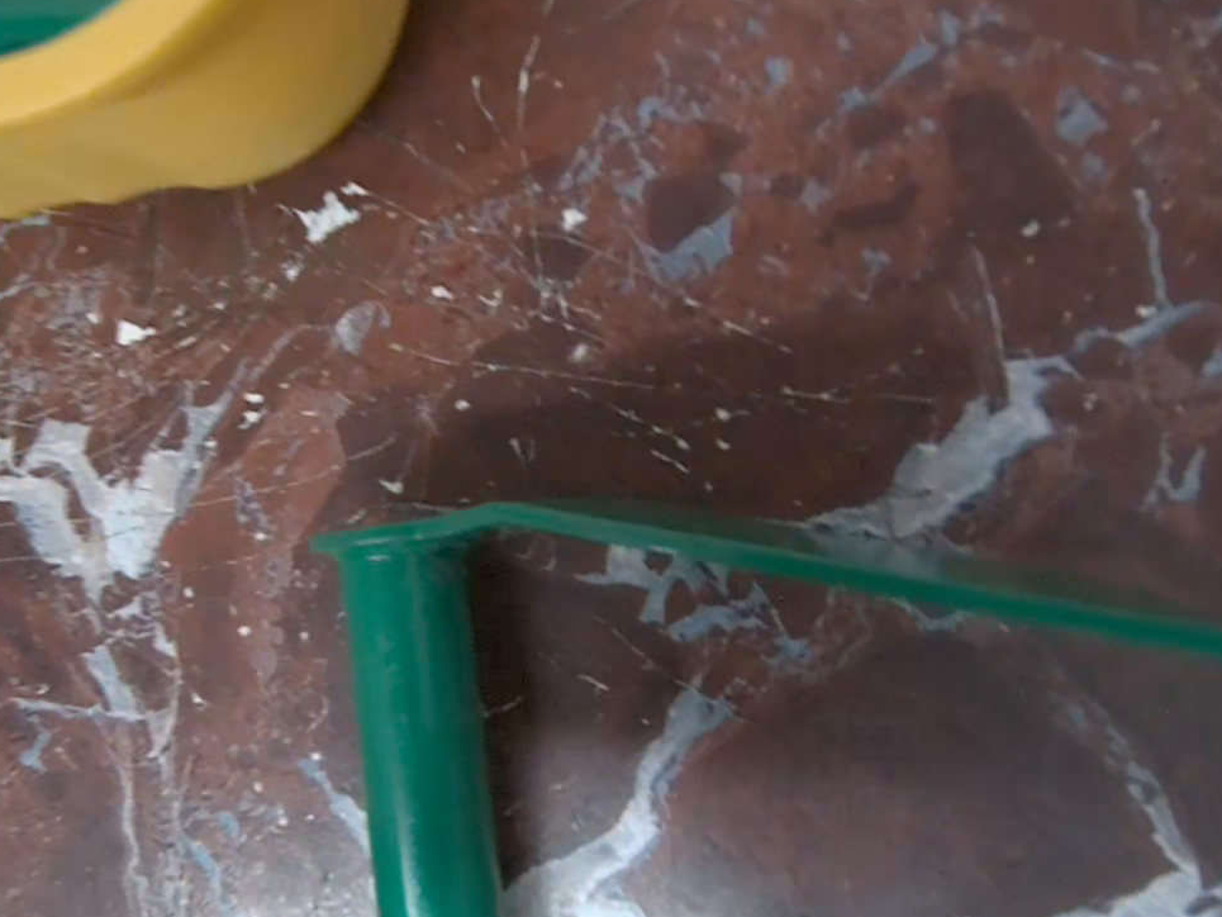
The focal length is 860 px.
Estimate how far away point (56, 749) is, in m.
0.188
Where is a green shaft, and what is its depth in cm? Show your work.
Position in the image: (407, 583)
Endpoints: (378, 894), (499, 882)
Span in the image = √((499 - 378)² + (894 - 882)²) = 122 px
True span ≈ 2.1 cm
Depth = focal length × true span / span in the image = 860 × 2.1 / 122 = 14.8 cm
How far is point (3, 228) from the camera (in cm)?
19.4
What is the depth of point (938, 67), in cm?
16.1
